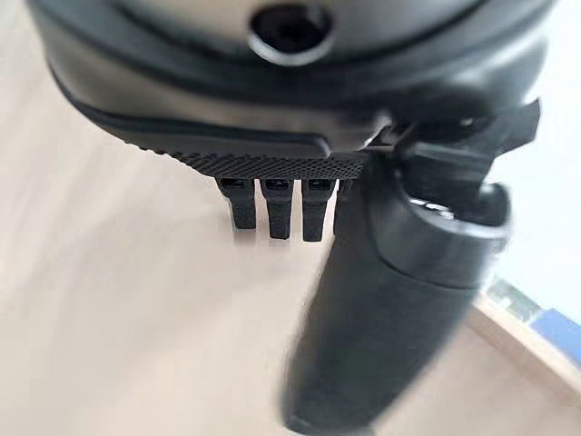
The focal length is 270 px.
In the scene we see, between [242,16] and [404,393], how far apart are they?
0.097 m

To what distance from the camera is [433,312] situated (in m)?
0.064

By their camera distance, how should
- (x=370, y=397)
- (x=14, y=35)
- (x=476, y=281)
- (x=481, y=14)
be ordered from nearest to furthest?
1. (x=481, y=14)
2. (x=476, y=281)
3. (x=370, y=397)
4. (x=14, y=35)

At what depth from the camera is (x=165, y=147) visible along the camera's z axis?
2.44 inches

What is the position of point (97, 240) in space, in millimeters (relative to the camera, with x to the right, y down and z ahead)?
(-112, 6, 151)

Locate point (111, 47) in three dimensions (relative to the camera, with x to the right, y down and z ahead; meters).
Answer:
(-0.029, -0.028, 0.042)

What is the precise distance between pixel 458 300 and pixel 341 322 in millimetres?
28

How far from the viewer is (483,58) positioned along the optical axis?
1.64 inches

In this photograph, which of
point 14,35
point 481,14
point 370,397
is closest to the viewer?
point 481,14

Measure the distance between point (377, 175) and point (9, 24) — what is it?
0.161 m

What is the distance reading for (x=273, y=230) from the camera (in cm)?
16.8

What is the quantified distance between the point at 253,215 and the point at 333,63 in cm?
12.2

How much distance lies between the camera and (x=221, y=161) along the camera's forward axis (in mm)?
81

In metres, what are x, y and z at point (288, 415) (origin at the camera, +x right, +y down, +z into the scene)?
(-0.006, 0.067, 0.100)

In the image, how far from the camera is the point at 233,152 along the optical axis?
64 millimetres

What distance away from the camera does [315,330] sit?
0.263 ft

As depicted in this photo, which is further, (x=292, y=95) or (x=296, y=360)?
(x=296, y=360)

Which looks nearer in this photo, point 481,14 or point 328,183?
point 481,14

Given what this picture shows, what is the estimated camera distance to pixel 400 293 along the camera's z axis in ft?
0.207

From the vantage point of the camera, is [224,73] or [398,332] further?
[398,332]

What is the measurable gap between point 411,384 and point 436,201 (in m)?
0.054

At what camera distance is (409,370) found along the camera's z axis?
0.244ft

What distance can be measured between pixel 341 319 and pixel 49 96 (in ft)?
0.502
